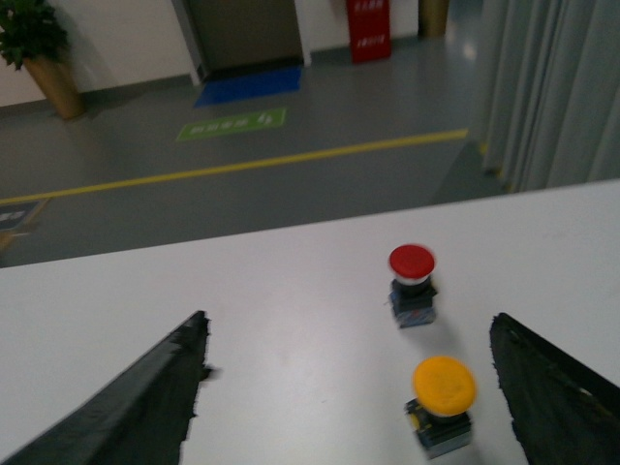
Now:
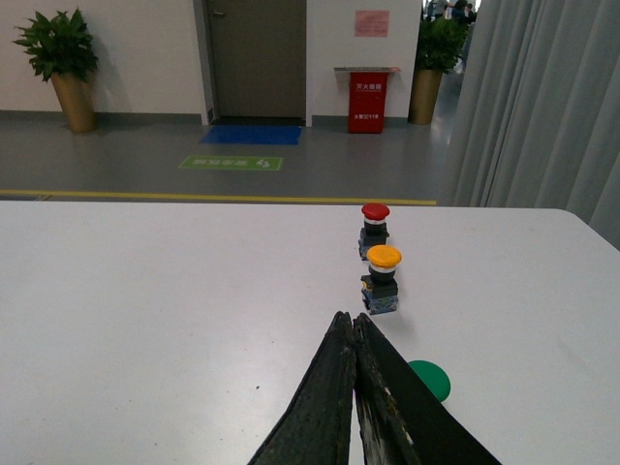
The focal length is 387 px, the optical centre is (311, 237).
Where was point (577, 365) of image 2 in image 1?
out of view
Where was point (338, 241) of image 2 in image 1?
[360, 292]
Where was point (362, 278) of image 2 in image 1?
[410, 409]
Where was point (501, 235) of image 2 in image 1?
[601, 242]
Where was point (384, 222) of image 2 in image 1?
[425, 279]
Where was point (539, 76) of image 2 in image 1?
out of view
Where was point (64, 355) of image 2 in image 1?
out of view
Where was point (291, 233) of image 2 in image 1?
[292, 286]
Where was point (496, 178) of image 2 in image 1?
[544, 103]
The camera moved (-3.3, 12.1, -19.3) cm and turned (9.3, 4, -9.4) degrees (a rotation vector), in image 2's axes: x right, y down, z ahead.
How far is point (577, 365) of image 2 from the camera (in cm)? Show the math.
Same point in image 1: out of view, so can't triangulate
Depth ≈ 38.4 cm
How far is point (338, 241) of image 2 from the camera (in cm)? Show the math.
Same point in image 1: (360, 292)
Lens distortion: small
Corrected for the turn = (360, 292) rotated by (-9.3, -4, 9.4) degrees = (319, 363)
Shift in y = 363 − 241 = 122 px
Pixels from centre = 363 − 237 = 126 px
Depth = (focal length × move down − pixels from centre × move ahead) ÷ shift = (387 × 12.1 − 126 × (-19.3)) ÷ 122 = (4682.7 − (-2431.8)) ÷ 122 = 7114.5 ÷ 122 = 58.3 cm
